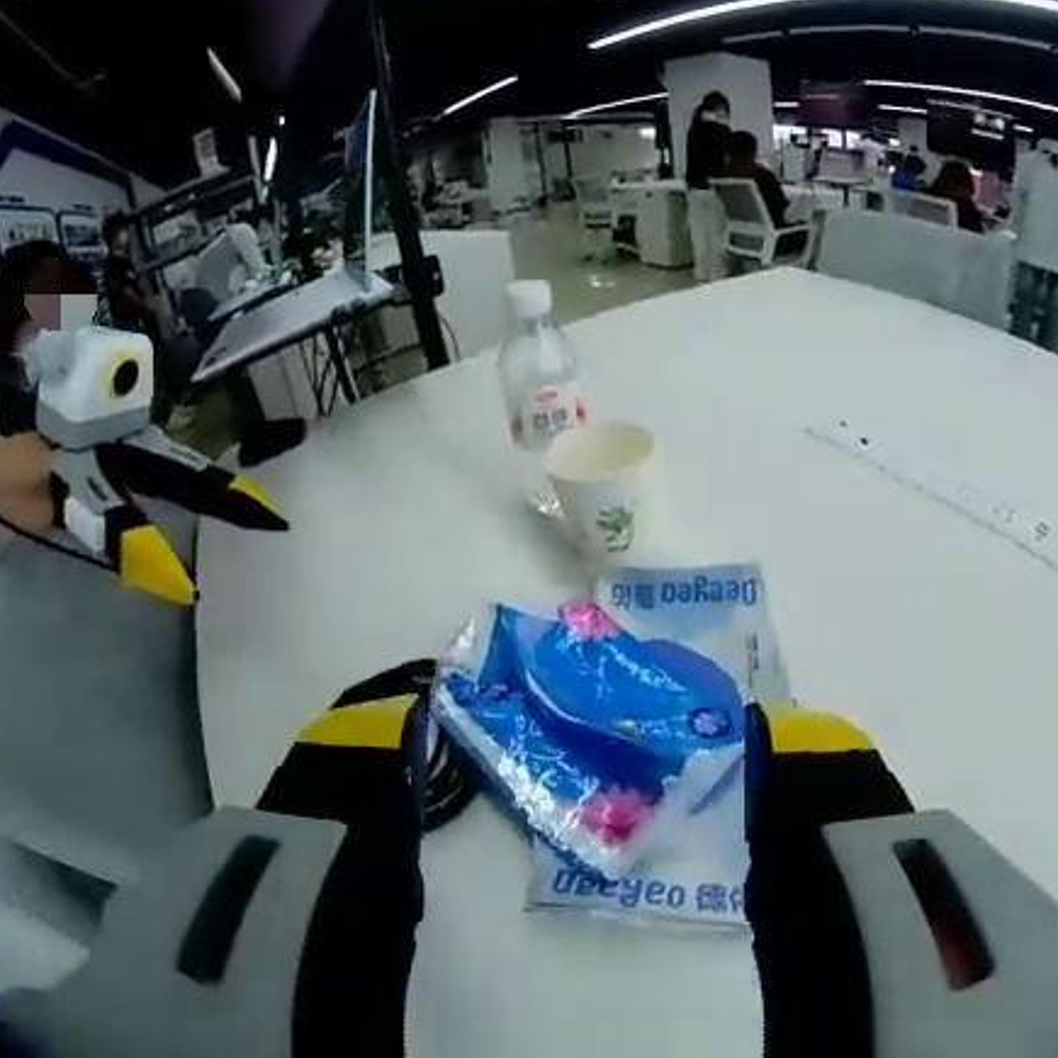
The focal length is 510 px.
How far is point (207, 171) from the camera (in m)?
3.04
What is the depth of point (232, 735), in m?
0.25
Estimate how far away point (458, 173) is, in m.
4.80
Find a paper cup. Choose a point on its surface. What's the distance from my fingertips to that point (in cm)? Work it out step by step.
Where the fingertips would meet: at (624, 690), depth ≈ 12.8 cm
Paper cup: at (609, 521), depth ≈ 32.4 cm
Ahead = object depth − fingertip depth = 32.4 − 12.8 = 19.6 cm
Right of the fingertips ≈ 0.6 cm
Down from the fingertips ≈ -3.0 cm
Total distance = √(ahead² + right² + down²) = √(19.6² + 0.6² + (-3.0)²) = 19.8 cm
